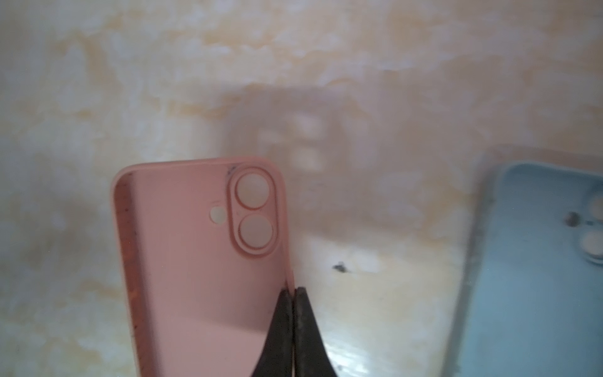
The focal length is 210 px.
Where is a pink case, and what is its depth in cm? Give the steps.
Location: (204, 284)
Endpoints: (124, 277), (288, 260)
Apparent size = √((288 − 124)² + (277 − 260)²) = 165 px
Real size ≈ 7.4 cm
Distance = focal length × real size ÷ apparent size = 210 × 7.4 ÷ 165 = 9.4 cm
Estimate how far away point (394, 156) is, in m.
0.129
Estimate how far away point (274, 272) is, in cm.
9.3
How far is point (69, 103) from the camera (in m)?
0.171
